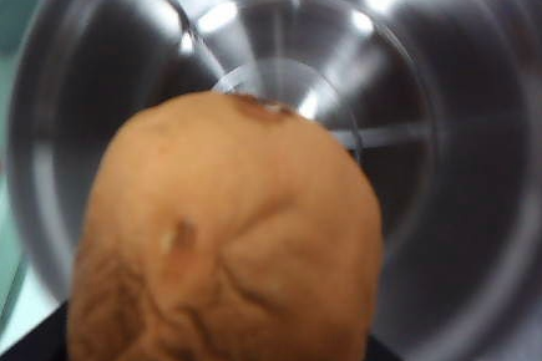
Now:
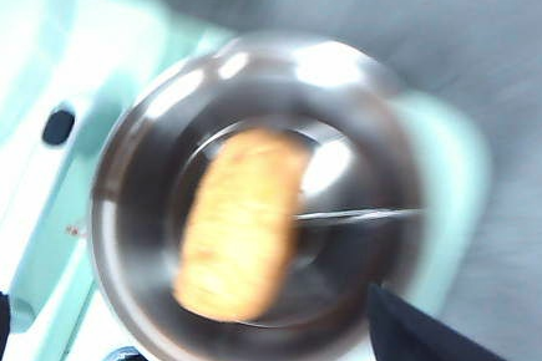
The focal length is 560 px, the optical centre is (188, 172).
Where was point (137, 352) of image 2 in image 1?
hidden
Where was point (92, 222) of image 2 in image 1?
[15, 171]
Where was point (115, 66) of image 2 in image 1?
out of view
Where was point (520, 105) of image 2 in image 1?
out of view
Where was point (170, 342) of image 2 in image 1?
hidden
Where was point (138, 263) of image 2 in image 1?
hidden
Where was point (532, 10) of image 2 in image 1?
out of view
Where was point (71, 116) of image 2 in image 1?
out of view
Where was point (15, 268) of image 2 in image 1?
out of view
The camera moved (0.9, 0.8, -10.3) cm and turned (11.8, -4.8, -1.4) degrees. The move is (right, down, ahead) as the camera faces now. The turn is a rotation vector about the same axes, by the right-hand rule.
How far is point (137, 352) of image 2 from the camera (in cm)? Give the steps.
Same point in image 1: hidden, so can't triangulate
Depth by eye ≈ 33.3 cm
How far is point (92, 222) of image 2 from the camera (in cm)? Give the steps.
Same point in image 1: (15, 171)
Lens distortion: small
Without the rotation = (15, 171) rotated by (-11.8, 4.8, 1.4) degrees = (61, 283)
Parallax in y = 283 − 222 = 61 px
Pixels from centre = 283 − 172 = 111 px
Depth = (focal length × move down − pixels from centre × move ahead) / parallax = (560 × 0.8 − 111 × (-10.3)) / 61 = (448 − (-1143.3)) / 61 = 1591.3 / 61 = 26.1 cm
